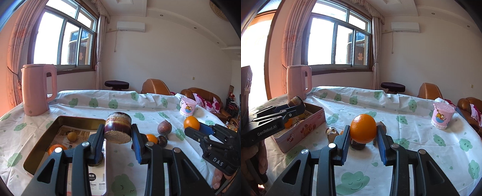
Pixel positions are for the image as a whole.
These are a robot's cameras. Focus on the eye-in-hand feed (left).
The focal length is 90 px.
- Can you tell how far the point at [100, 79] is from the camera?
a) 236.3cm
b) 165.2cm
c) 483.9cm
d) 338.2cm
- a
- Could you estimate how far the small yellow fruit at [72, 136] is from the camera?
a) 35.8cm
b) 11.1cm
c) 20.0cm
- c
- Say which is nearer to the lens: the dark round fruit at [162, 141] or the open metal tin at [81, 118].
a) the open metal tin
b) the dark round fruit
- b
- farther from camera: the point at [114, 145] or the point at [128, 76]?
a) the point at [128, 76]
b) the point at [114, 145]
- a
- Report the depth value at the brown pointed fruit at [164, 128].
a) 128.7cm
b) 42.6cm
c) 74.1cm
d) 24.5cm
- d
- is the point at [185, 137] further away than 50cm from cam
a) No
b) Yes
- a
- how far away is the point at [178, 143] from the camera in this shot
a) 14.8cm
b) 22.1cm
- b
